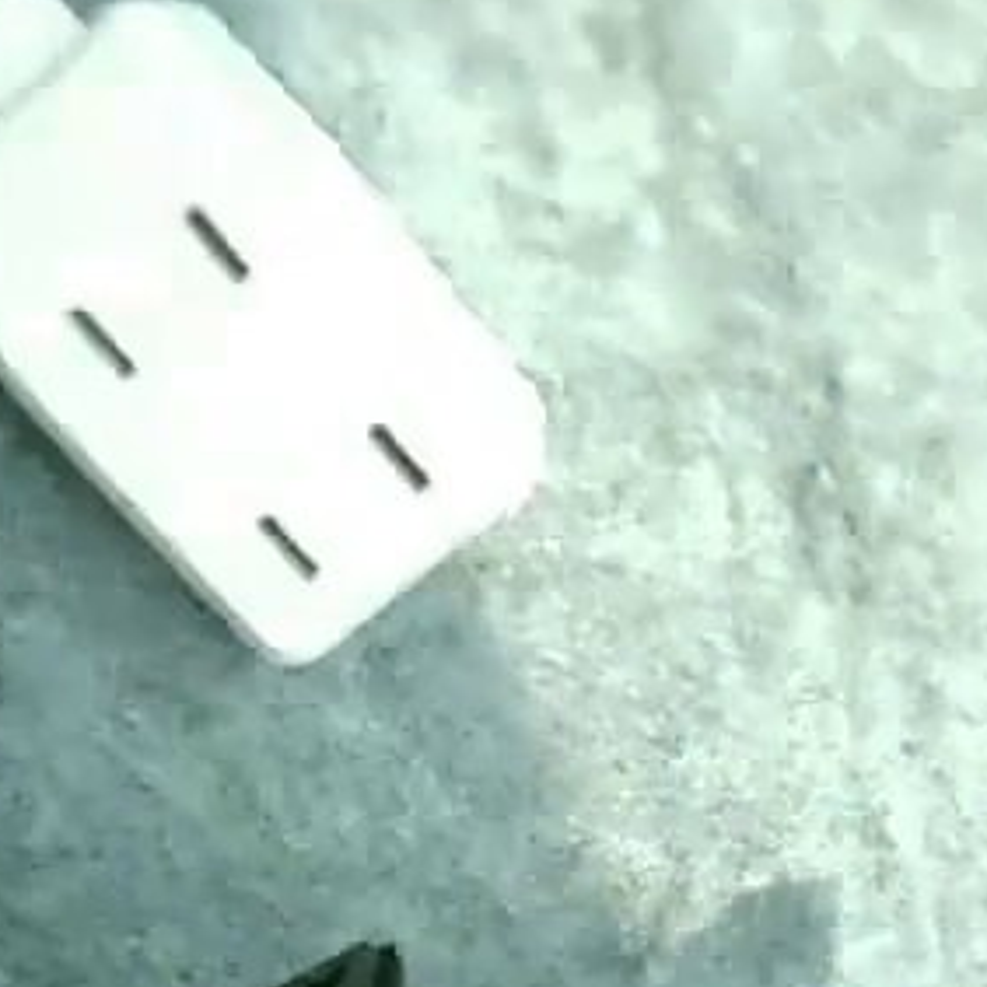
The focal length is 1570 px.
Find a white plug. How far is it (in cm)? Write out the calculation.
Pixel: (145, 232)
Opposite edges: (47, 425), (347, 162)
Size in pixels = √((347 − 47)² + (425 − 162)²) = 399 px
Actual size ≈ 3.2 cm
Depth = focal length × actual size ÷ size in pixels = 1570 × 3.2 ÷ 399 = 12.6 cm
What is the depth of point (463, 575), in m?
0.155
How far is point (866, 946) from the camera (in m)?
0.172
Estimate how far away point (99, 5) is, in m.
0.134
